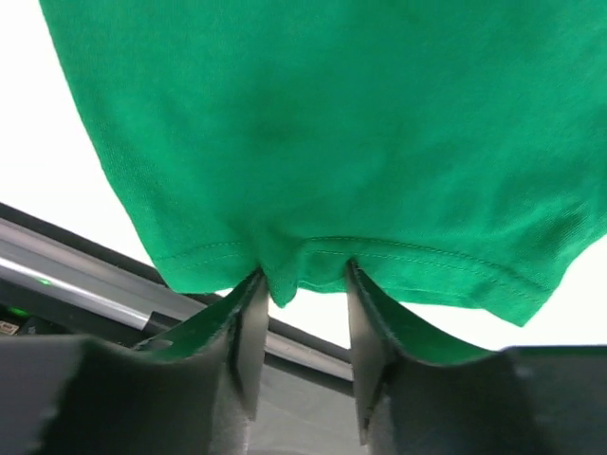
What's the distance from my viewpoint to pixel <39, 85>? ~107 millimeters
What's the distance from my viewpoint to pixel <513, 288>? ~139 millimeters
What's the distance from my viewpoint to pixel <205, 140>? ~110 millimeters
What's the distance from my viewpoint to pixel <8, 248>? ~143 millimeters
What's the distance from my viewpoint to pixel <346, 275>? ~141 millimeters
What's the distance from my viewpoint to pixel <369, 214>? ~126 millimeters
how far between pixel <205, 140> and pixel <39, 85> ~50 millimeters
